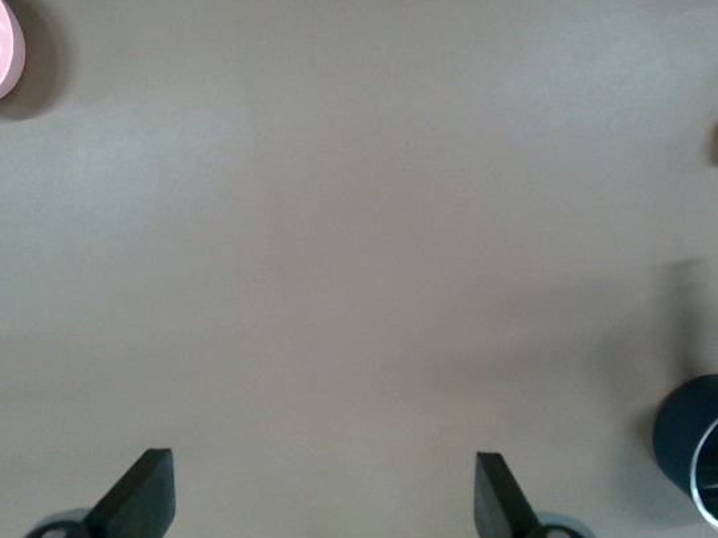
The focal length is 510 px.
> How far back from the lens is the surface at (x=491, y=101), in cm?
56.2 centimetres.
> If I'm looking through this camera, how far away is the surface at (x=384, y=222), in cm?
57.8 centimetres.
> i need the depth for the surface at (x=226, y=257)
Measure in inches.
22.9 inches.
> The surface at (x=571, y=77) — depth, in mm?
560 millimetres.
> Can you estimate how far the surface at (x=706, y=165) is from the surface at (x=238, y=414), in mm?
614 millimetres.
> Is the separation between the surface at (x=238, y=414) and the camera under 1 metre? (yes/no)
Yes.
